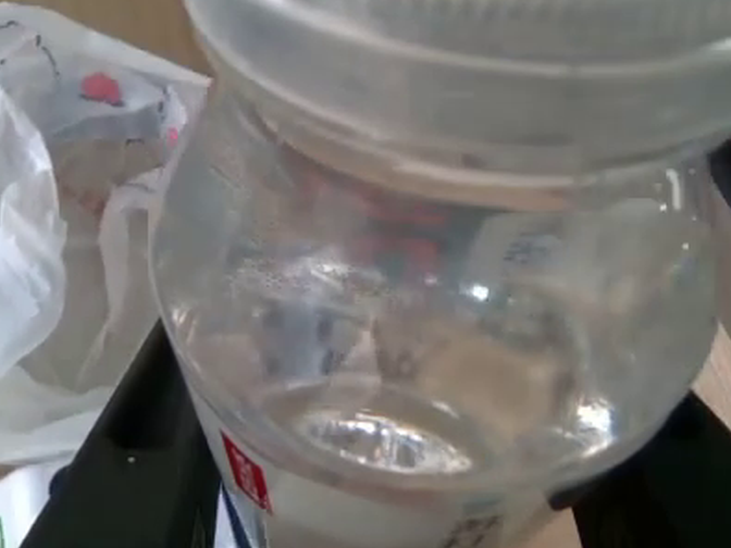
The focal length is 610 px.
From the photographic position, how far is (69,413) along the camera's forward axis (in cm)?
25.1

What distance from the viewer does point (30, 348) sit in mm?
259

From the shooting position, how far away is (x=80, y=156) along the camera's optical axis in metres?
0.367

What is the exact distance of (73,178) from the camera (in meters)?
0.373

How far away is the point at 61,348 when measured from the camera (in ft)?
1.055

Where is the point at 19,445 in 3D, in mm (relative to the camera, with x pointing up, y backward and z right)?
(-70, -234, -141)

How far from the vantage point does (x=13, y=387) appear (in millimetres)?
246

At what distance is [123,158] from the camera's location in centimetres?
39.3

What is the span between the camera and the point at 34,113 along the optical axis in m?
0.329

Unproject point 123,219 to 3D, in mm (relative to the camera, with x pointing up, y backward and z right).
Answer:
(36, -390, -160)

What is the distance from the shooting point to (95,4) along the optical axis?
19.48 inches

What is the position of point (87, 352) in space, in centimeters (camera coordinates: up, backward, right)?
(-4.5, -33.5, -15.9)
